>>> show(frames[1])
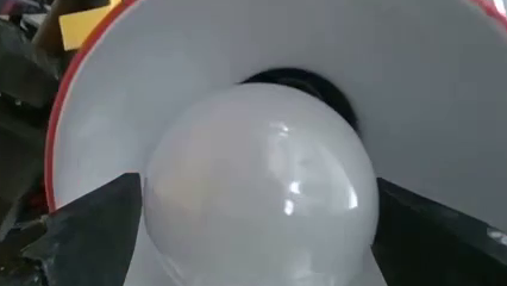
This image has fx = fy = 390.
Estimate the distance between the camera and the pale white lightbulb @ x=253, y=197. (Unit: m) 0.082 meters.
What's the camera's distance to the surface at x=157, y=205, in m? 0.087 meters.
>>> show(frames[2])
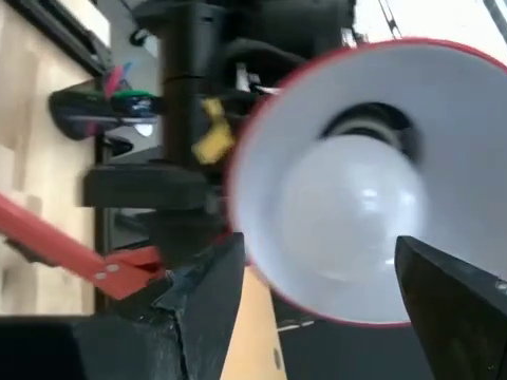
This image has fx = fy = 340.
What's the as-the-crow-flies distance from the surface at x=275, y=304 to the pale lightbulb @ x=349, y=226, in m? 1.469 meters.
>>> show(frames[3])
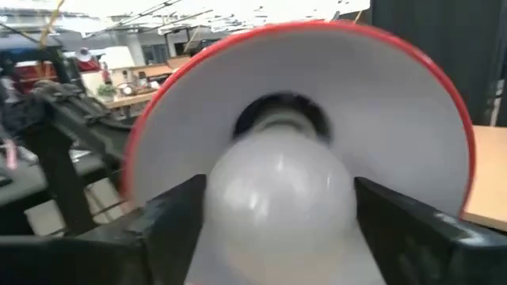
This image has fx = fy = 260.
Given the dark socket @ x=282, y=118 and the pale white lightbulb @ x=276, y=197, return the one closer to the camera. The pale white lightbulb.
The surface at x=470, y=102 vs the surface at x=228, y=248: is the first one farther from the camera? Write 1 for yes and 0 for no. 1
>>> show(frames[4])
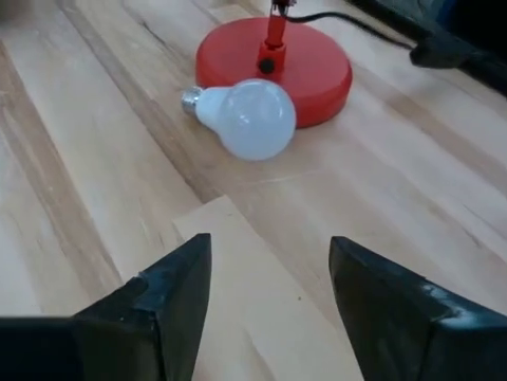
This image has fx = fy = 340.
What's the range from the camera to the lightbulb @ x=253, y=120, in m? 0.235 meters.
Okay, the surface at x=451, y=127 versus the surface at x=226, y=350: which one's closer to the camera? The surface at x=226, y=350.
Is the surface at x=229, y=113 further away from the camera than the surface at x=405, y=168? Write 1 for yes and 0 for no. 0
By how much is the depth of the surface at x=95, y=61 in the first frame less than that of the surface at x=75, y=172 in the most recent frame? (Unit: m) 0.146 meters.
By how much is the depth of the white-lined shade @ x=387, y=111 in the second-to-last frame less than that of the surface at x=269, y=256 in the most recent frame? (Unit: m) 0.105 meters.
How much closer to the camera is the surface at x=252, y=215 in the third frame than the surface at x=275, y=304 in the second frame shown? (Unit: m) 1.432 meters.
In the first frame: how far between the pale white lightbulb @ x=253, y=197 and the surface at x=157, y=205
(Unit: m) 0.023 meters.
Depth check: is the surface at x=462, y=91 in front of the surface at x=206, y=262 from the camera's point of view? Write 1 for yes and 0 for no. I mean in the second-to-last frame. 0
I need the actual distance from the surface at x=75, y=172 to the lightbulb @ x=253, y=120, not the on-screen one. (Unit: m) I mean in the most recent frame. 0.134 meters.
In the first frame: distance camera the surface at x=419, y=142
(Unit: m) 0.123 meters.
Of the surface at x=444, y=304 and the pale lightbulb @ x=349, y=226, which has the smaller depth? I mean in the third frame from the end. The surface at x=444, y=304.
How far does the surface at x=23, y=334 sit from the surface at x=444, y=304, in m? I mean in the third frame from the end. 0.077 meters.
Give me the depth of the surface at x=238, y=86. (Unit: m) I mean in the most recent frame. 0.241 meters.
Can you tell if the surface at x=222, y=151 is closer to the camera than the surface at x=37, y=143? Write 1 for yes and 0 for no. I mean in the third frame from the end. 1
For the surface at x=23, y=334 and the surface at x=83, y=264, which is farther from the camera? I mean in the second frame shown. The surface at x=83, y=264.
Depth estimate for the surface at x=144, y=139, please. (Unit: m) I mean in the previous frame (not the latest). 0.100 meters.
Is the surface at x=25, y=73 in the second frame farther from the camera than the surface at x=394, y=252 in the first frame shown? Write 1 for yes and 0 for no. 1
